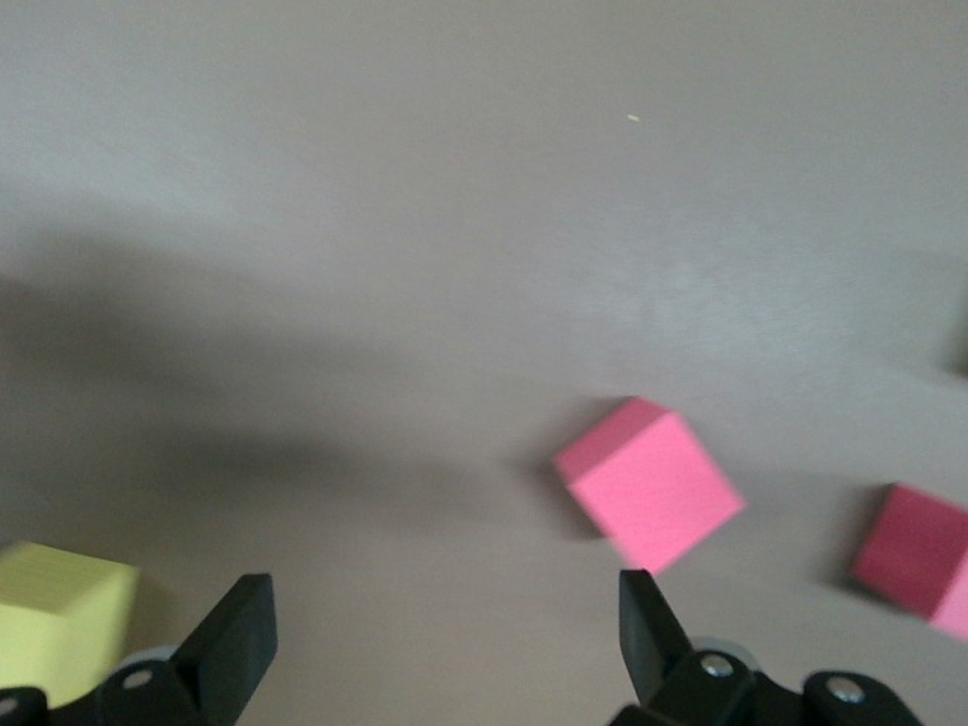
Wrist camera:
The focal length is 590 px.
Answer right or left: where is the yellow block at (x=65, y=601) relative to the matte pink-red foam cube at (x=640, y=472) in the photo? left
Would 5 cm of travel straight ahead put the fingertips short of the yellow block at (x=65, y=601)? yep
To get to the yellow block at (x=65, y=601), what vertical direction in the photo does the matte pink-red foam cube at (x=640, y=472) need to move in? down
